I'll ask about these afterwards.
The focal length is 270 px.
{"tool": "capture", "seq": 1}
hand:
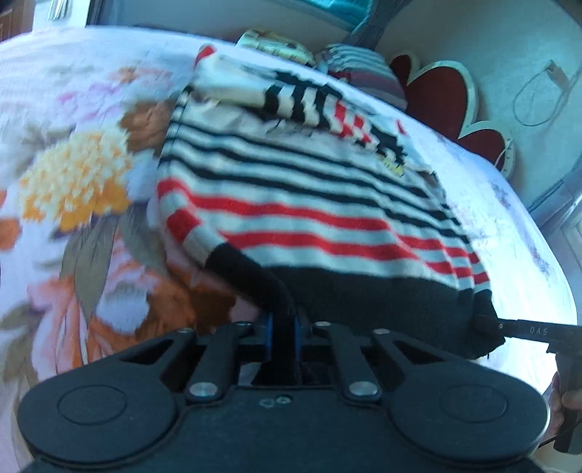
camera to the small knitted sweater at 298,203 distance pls 236 millimeters
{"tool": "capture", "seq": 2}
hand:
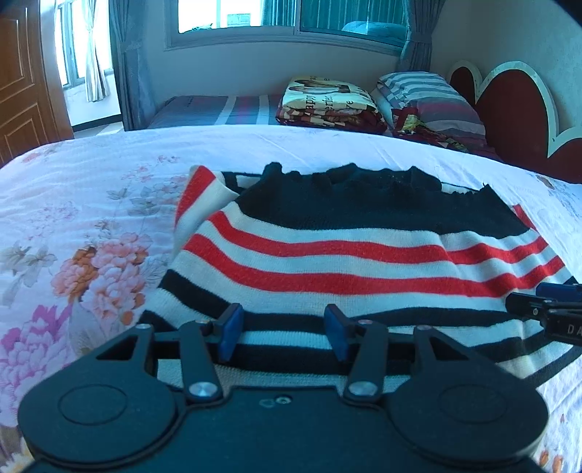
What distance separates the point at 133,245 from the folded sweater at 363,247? 207 millimeters
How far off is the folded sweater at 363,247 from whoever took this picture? 210 millimeters
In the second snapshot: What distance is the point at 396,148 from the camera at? 407 millimeters
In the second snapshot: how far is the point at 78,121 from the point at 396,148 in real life 4016 millimeters
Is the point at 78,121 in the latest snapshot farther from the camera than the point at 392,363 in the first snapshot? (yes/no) yes
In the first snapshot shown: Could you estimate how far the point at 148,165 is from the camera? 197 millimeters
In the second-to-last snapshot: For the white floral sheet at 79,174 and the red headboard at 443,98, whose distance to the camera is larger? the red headboard
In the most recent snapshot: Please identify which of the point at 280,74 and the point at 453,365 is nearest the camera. the point at 453,365
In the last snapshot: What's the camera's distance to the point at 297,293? 176 millimeters
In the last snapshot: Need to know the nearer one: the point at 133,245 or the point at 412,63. the point at 133,245
